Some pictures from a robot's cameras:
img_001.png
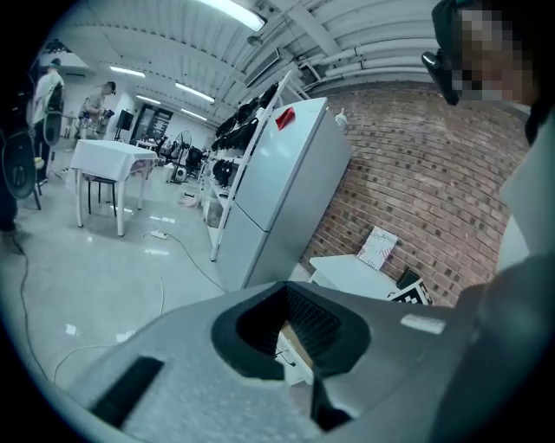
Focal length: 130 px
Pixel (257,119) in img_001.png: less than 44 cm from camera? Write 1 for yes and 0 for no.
0

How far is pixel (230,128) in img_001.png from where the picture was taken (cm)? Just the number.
181.8

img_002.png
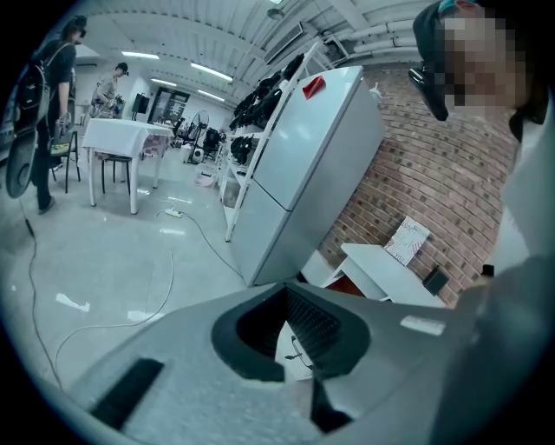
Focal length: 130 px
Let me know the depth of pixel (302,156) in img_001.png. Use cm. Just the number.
66.3

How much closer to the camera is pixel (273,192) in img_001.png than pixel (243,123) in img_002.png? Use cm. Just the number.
76.6

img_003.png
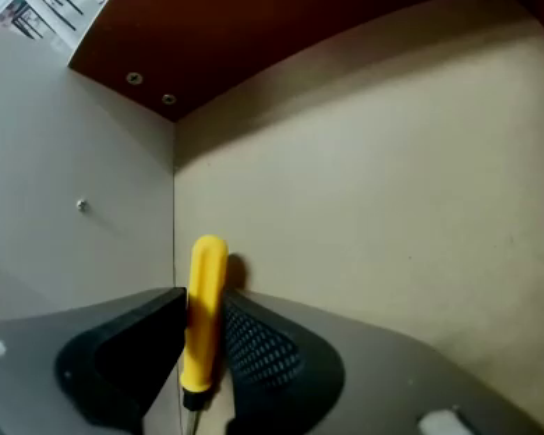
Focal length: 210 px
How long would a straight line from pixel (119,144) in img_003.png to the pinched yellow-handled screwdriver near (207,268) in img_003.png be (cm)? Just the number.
9.7

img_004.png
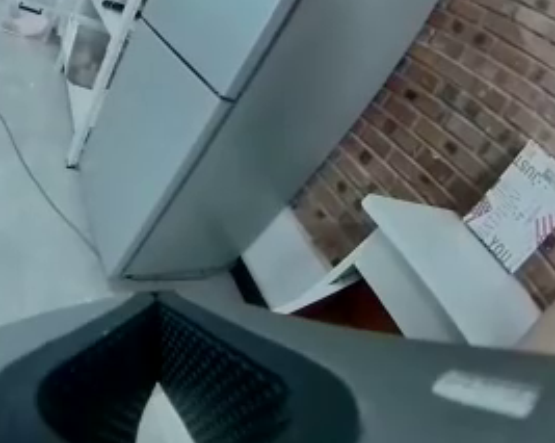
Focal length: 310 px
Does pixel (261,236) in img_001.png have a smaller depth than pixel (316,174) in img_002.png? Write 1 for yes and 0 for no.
0

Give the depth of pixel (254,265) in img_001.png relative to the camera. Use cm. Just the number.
82.0

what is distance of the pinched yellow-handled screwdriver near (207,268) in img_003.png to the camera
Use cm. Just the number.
10.1

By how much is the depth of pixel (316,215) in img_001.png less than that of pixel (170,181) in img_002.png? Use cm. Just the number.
66.0

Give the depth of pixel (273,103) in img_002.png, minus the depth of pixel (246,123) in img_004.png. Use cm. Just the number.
12.5

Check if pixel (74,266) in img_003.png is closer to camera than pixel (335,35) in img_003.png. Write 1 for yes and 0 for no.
1

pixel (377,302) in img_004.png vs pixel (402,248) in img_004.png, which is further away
pixel (377,302) in img_004.png

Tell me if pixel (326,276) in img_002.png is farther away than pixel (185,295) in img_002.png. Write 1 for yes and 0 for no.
1

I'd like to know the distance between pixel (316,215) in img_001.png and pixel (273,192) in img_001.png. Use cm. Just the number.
44.4

